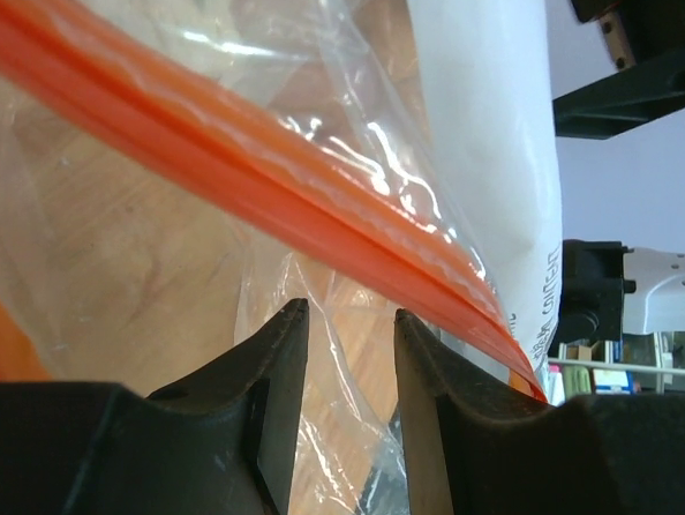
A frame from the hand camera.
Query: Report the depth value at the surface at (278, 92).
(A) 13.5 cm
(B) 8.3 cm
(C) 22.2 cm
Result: (C)
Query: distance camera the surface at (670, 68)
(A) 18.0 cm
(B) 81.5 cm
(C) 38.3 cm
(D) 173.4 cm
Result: (A)
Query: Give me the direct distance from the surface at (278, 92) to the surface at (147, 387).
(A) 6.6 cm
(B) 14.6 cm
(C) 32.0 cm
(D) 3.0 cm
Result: (B)
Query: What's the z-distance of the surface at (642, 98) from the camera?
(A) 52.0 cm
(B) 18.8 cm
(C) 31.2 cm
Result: (B)
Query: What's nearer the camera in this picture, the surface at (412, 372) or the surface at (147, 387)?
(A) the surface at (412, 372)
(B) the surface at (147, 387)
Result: (A)
